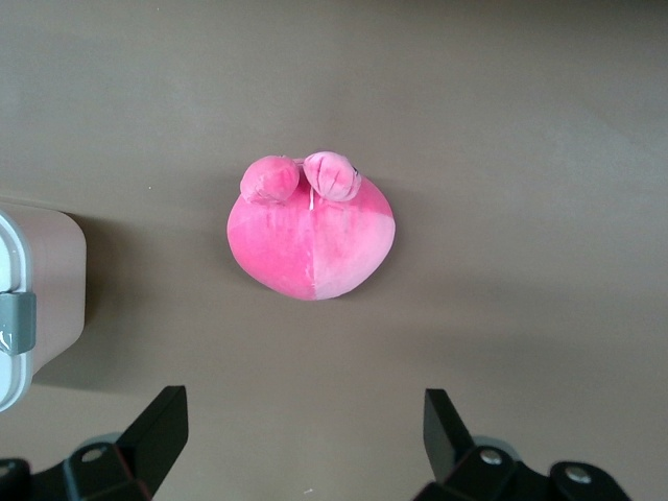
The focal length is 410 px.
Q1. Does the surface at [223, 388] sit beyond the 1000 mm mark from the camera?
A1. No

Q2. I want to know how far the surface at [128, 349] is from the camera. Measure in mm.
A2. Roughly 574 mm.

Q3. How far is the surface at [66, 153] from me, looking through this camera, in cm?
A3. Close to 52.8 cm.

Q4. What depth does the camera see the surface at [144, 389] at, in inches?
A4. About 23.0 in from the camera.

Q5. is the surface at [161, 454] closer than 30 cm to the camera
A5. Yes

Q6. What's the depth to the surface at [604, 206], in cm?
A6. 51.6 cm.

